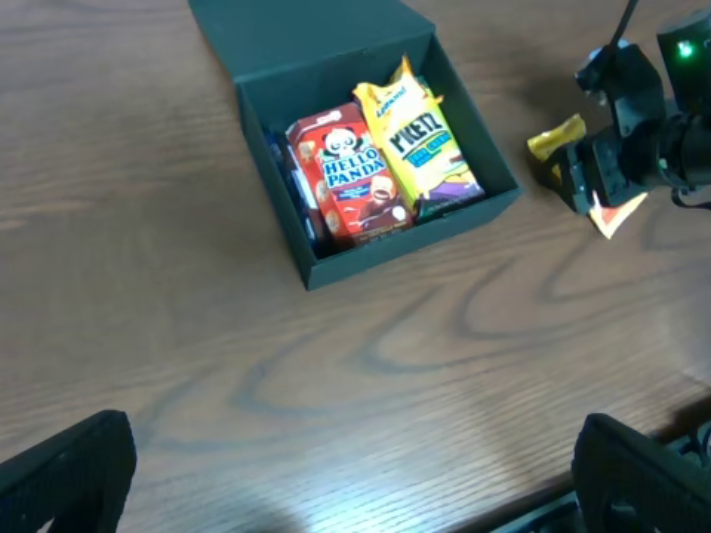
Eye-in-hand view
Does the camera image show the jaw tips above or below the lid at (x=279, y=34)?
below

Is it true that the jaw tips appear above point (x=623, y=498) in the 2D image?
yes

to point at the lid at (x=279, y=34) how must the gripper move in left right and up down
6.8 cm left, 7.0 cm up

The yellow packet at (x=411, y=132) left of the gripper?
no

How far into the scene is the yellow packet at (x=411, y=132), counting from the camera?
46.9 cm

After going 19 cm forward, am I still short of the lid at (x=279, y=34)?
yes

